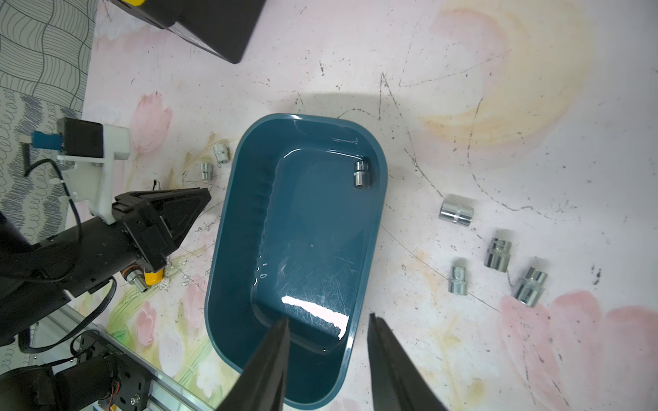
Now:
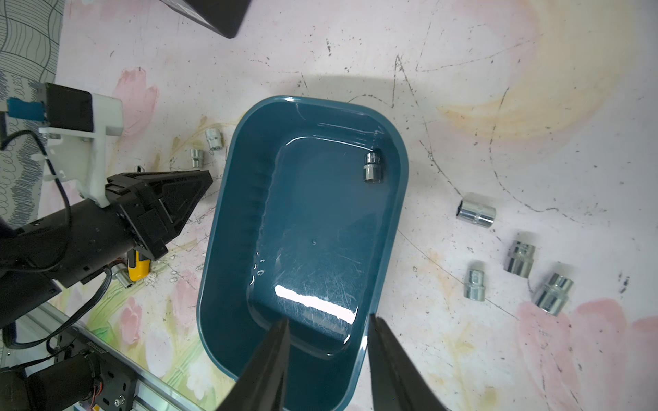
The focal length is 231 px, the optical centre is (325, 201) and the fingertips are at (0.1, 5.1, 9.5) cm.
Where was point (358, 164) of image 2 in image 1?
[349, 172]
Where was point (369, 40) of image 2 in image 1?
[357, 60]
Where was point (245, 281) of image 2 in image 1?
[249, 283]
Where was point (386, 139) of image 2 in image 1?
[371, 150]
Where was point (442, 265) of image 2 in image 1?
[428, 263]
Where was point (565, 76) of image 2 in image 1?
[533, 86]
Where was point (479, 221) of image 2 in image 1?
[458, 221]
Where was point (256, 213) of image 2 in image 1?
[258, 219]
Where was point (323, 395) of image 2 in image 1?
[319, 386]
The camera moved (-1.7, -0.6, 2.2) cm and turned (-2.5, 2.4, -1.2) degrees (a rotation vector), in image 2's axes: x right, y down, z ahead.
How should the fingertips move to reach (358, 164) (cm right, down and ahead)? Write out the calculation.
In image 1: (349, 172)
Lens distortion: small
Without the rotation = (349, 172) rotated by (2.5, -2.4, 1.2) degrees = (340, 162)
Parallax in x = 340 - 358 = -18 px
Pixels from centre = 340 - 325 = 15 px
Depth = (focal length × move right - pixels from centre × move ahead) / parallax = (231 × (-1.7) - 15 × 2.2) / (-18) = (-392.7 - 33) / (-18) = -425.7 / (-18) = 23.6 cm
Right of the camera ≈ 3.4 cm
Down from the camera ≈ -3.5 cm
From the fingertips = (right, down, depth) - fingertips = (3.4, -3.5, 23.6) - (0.1, 5.1, 9.5) = (3.3, -8.6, 14.1) cm
Between the fingers? no
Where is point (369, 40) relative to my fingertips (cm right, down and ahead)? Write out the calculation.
In image 1: (357, 60)
Lens distortion: small
Without the rotation = (357, 60) rotated by (2.5, -2.4, 1.2) degrees = (351, 47)
Parallax in x = 351 - 369 = -18 px
Pixels from centre = 351 - 325 = 26 px
Depth = (focal length × move right - pixels from centre × move ahead) / parallax = (231 × (-1.7) - 26 × 2.2) / (-18) = (-392.7 - 57.2) / (-18) = -449.9 / (-18) = 25.0 cm
Right of the camera ≈ 4.8 cm
Down from the camera ≈ -16.3 cm
From the fingertips = (right, down, depth) - fingertips = (4.8, -16.3, 25.0) - (0.1, 5.1, 9.5) = (4.7, -21.4, 15.5) cm
Between the fingers? no
